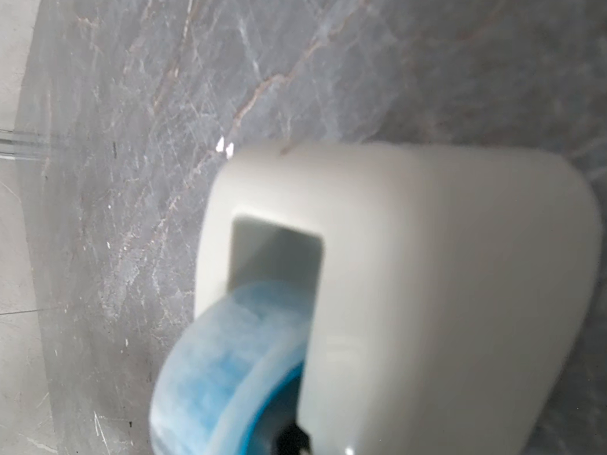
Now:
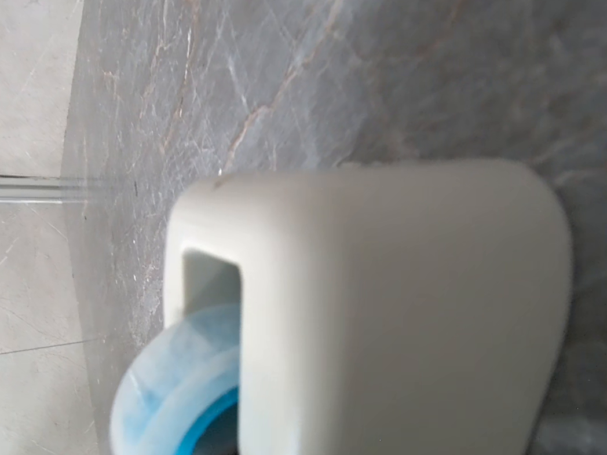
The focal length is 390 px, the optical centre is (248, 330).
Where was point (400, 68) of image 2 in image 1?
[439, 51]
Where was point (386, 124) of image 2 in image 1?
[419, 106]
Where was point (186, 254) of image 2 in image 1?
[238, 222]
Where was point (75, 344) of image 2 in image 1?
[27, 312]
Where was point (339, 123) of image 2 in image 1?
[366, 100]
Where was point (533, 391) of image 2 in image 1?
[553, 367]
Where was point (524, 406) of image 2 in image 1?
[544, 381]
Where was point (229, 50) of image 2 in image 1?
[241, 11]
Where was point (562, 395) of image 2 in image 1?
[575, 372]
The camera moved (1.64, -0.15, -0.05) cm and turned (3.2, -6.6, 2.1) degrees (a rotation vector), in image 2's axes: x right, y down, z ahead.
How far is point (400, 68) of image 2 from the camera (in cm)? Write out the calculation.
In image 1: (439, 51)
Lens distortion: small, but non-square pixels can throw off triangulation
Estimated depth ≈ 8.1 cm
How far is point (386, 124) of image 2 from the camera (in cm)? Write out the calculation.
In image 1: (419, 106)
Lens distortion: small, but non-square pixels can throw off triangulation
Estimated depth ≈ 8.6 cm
